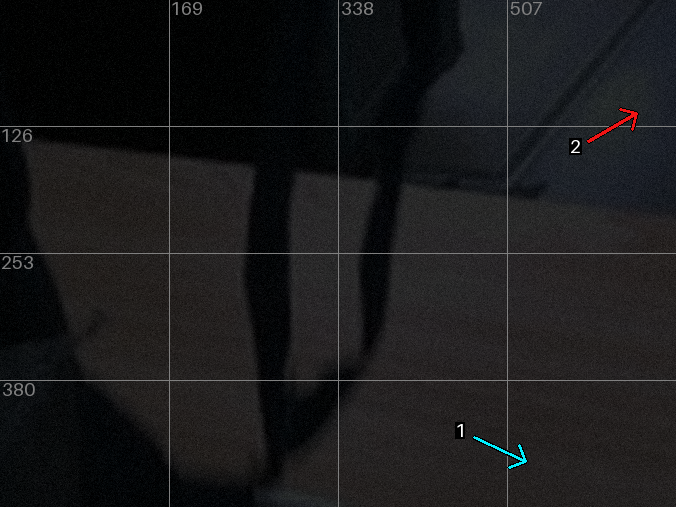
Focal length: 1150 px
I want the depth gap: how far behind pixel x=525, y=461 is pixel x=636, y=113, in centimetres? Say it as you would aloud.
one hundred sixty-six centimetres
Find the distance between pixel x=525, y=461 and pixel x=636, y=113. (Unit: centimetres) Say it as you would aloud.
one hundred seventy-four centimetres
